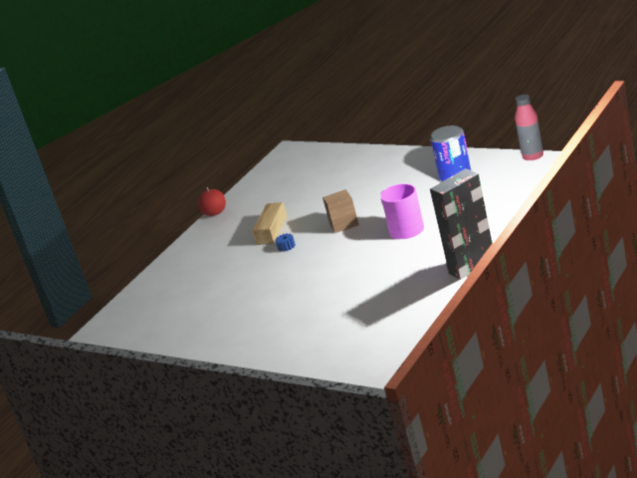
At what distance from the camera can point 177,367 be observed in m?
2.277

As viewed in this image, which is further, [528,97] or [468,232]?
[528,97]

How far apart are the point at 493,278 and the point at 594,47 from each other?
3372mm

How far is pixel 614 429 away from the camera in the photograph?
9.414ft

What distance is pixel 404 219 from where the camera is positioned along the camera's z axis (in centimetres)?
273.1

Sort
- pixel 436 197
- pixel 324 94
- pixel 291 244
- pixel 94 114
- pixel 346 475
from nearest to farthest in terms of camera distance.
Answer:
1. pixel 346 475
2. pixel 436 197
3. pixel 291 244
4. pixel 324 94
5. pixel 94 114

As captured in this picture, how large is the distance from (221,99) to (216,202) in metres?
2.967

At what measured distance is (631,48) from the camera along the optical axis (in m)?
5.354

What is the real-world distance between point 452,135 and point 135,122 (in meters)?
3.270

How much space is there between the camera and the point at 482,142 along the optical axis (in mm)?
4943

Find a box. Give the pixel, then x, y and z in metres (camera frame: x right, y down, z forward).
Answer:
(462,221), at (0.274, -0.033, 2.525)

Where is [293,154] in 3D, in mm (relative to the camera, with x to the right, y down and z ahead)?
(-62, -206, 3242)

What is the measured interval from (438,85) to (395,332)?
3156 mm

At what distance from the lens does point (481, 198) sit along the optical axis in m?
2.534

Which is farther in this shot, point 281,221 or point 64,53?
point 64,53

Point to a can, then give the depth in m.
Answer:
[450,151], 2.871 m

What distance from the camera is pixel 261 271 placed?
2.784 metres

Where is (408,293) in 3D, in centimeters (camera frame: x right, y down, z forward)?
(17.5, 10.5, 257.2)

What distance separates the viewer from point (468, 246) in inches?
100.49
